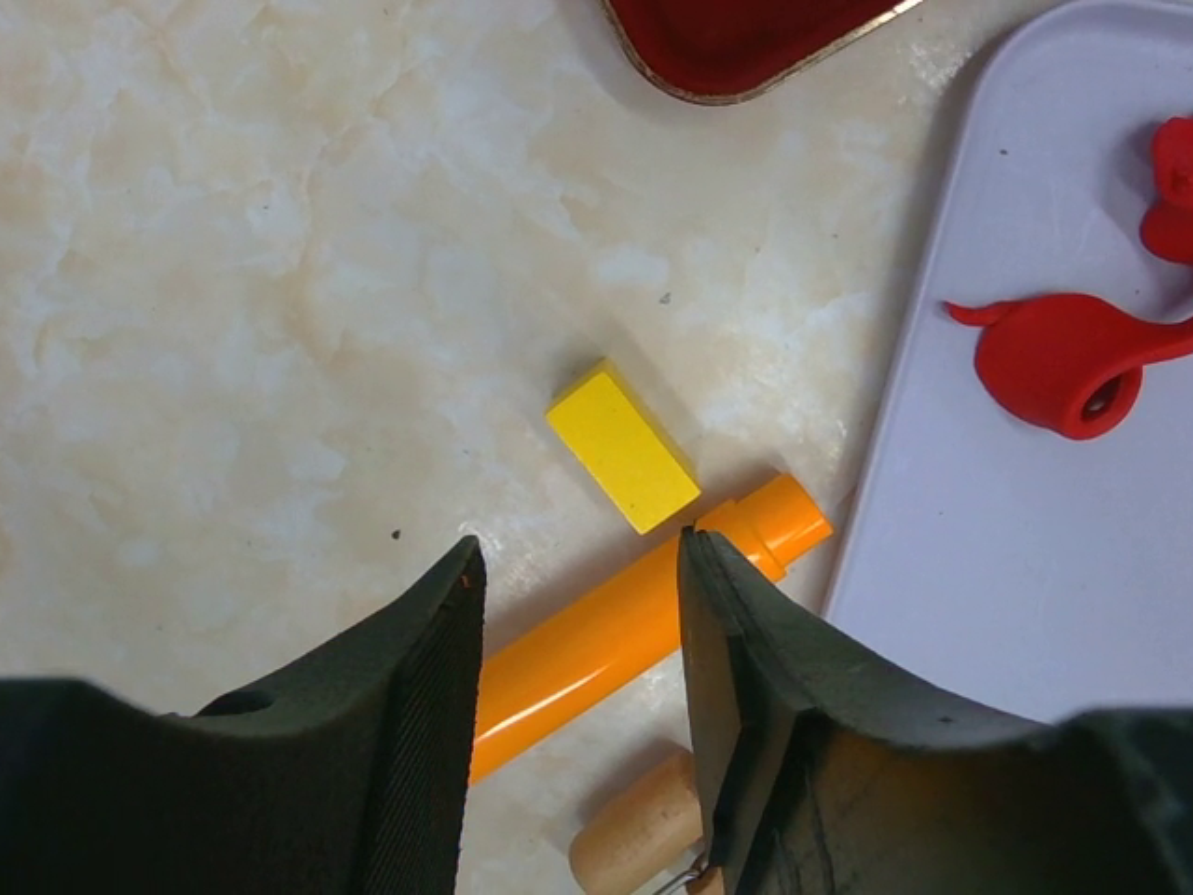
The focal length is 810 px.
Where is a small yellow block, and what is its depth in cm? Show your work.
Position in the image: (621, 446)
Edge pixels: (574, 385), (672, 513)
Apparent size = √((672 - 574)² + (513 - 385)²) = 161 px
Real size ≈ 5.1 cm
Distance from the camera = focal length · real size / apparent size = 810 · 5.1 / 161 = 25.7 cm
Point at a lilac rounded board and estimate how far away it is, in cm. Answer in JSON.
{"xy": [1121, 569], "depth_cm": 27.4}
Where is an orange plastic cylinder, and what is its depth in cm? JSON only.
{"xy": [593, 647], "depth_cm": 26.3}
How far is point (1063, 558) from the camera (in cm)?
27.4
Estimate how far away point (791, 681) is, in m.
0.09
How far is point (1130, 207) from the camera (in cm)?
24.3
